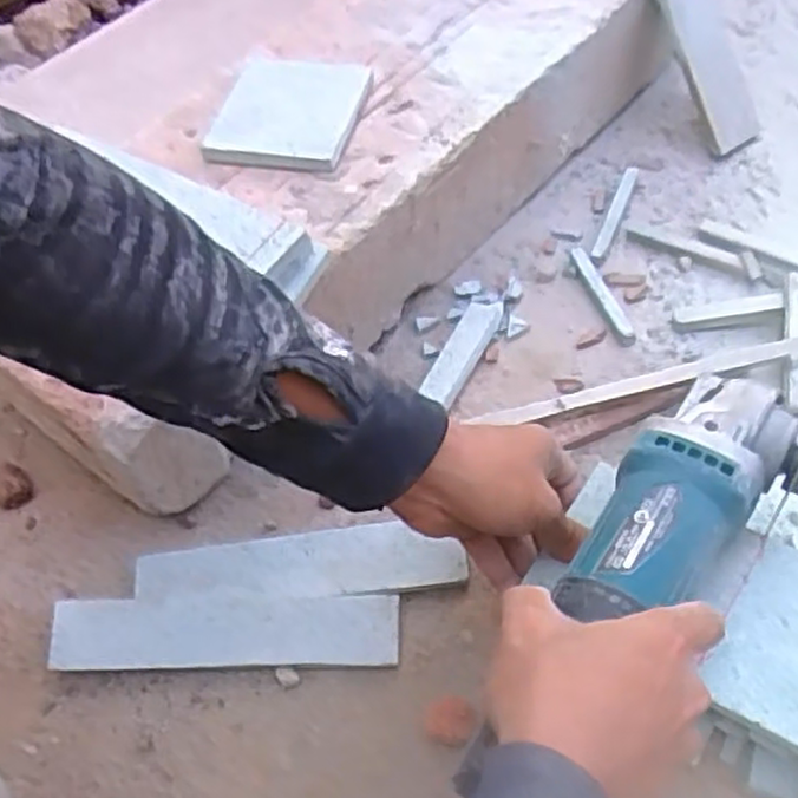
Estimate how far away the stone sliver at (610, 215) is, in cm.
66.8
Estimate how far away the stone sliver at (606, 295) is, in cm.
62.7
